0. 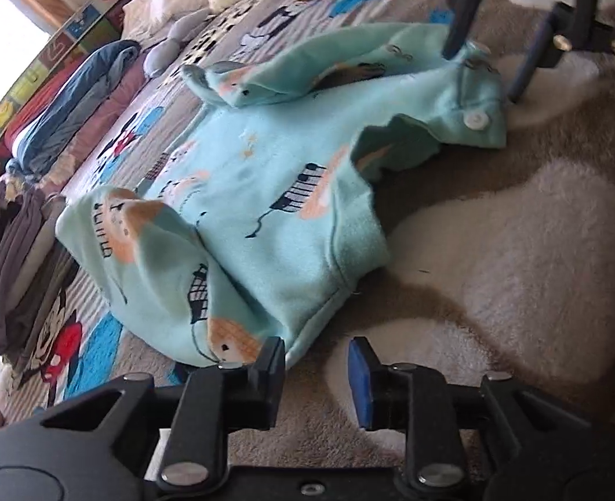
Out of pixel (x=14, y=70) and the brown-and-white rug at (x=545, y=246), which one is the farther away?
Pixel (x=14, y=70).
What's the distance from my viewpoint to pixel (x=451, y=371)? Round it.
15 centimetres.
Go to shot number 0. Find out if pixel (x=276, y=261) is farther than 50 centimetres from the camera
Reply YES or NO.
NO.
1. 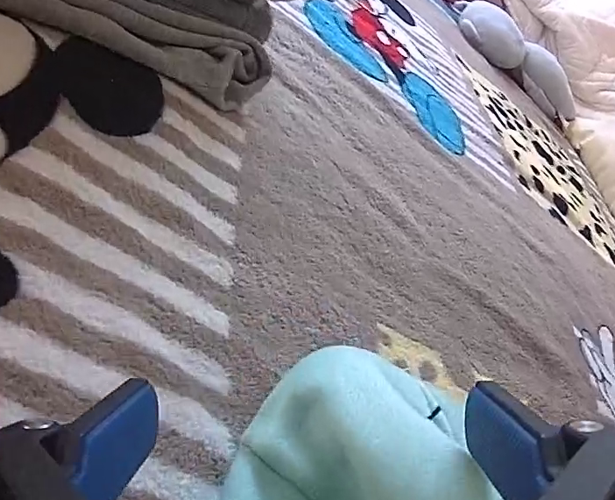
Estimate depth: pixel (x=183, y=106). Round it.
28 centimetres.
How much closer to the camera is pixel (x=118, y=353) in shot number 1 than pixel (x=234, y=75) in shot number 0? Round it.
19 centimetres.
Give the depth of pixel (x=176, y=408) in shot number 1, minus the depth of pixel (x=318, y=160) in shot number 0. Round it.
-8 centimetres.
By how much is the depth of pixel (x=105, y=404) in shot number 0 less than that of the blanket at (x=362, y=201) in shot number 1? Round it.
27 centimetres.
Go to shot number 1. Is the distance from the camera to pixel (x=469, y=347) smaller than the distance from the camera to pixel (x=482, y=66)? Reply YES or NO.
YES.
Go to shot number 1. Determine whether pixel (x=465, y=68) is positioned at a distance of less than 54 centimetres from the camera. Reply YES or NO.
NO.
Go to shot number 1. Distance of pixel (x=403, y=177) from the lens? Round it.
41 centimetres.
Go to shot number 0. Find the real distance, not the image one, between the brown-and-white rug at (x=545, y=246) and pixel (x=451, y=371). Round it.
6 centimetres.
